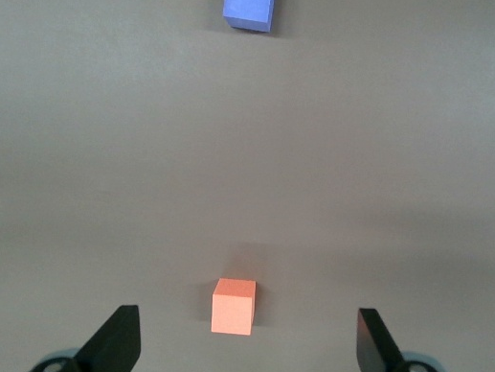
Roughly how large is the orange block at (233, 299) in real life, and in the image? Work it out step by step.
True span ~ 8.5 cm
Edges: (231, 334), (235, 279)
Span in the image = sqrt((235 - 231)**2 + (334 - 279)**2) = 55 px
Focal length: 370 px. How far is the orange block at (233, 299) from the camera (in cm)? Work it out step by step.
Distance from the camera = focal length * true span / span in the image = 370 * 8.5 / 55 = 57.2 cm
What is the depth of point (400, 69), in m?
0.548
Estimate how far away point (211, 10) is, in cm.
54.0
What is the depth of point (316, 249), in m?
0.602
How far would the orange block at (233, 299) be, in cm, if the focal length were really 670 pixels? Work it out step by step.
Distance from the camera = focal length * true span / span in the image = 670 * 8.5 / 55 = 103.5 cm
